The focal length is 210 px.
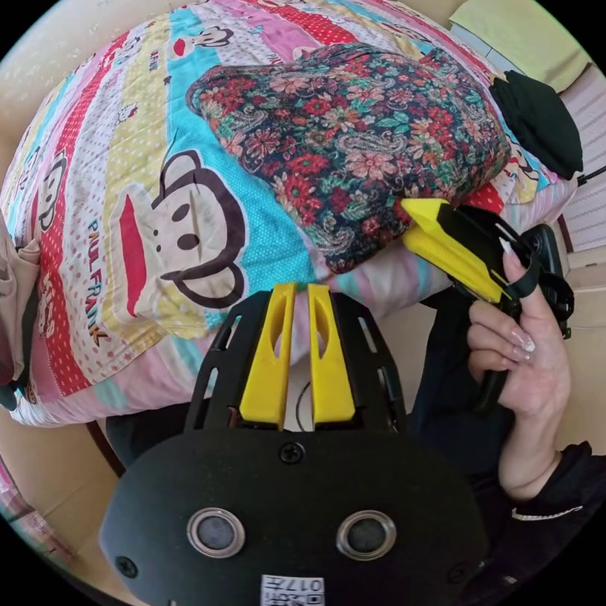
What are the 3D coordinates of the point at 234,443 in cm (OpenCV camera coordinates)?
(-1.9, 3.9, 4.9)

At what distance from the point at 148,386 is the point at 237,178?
0.284 meters

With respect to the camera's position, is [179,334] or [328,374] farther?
[179,334]

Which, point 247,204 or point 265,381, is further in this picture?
point 247,204

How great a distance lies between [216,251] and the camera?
8.22 inches

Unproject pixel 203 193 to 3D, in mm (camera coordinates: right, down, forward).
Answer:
(-120, -129, 212)

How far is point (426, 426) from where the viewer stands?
0.313 meters

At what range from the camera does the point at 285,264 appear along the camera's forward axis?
0.212 m

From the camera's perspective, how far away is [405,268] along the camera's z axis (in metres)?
0.228

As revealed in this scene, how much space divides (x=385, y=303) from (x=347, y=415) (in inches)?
7.74

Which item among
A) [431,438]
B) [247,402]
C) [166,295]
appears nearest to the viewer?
[247,402]

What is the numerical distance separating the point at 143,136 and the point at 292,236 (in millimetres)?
325

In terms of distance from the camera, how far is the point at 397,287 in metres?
0.233

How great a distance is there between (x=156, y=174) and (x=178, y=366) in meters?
0.258

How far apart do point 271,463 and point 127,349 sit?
0.263 meters

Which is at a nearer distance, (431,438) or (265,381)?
(265,381)

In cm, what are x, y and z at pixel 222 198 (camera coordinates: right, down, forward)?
(-9.2, -11.8, 21.0)

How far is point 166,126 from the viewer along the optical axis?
21.5 cm

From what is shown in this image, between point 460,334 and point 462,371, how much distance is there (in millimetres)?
73

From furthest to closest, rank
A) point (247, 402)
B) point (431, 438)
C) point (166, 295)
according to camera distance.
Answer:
point (431, 438) > point (166, 295) > point (247, 402)

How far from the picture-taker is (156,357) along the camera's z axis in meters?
0.218

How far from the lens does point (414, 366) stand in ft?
2.829

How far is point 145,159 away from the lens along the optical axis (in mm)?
213
